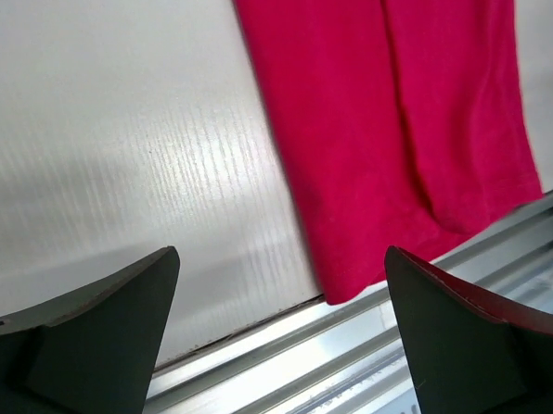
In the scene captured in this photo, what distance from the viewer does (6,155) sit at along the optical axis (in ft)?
0.51

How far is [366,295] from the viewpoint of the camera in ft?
0.78

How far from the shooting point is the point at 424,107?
23.8 cm

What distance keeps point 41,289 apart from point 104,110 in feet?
0.29

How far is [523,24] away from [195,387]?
35.9 cm

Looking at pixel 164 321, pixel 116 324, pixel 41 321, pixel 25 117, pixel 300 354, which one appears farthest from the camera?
pixel 300 354

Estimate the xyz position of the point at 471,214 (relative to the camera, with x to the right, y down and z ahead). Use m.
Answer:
(0.131, 0.005, 0.240)

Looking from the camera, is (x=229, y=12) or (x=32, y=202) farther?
(x=229, y=12)

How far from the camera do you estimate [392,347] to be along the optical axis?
0.25 meters

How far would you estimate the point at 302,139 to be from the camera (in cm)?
20.6

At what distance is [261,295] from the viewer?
0.677 feet

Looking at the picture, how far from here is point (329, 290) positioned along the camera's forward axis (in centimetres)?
21.7

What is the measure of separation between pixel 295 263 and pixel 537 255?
0.24 metres

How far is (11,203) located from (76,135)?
0.132 feet

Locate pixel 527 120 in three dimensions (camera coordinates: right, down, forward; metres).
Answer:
(0.208, -0.072, 0.295)

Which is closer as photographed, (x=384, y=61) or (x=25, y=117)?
(x=25, y=117)

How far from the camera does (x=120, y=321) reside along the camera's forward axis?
9.7cm

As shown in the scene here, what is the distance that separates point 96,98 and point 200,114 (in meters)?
0.05

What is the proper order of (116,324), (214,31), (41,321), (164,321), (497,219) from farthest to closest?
(497,219)
(214,31)
(164,321)
(116,324)
(41,321)

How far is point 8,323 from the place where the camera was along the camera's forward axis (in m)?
0.07

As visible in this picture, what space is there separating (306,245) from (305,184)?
0.122 feet

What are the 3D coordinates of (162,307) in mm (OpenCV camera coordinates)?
(-42, 37, 130)

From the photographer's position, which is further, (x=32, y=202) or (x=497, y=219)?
(x=497, y=219)
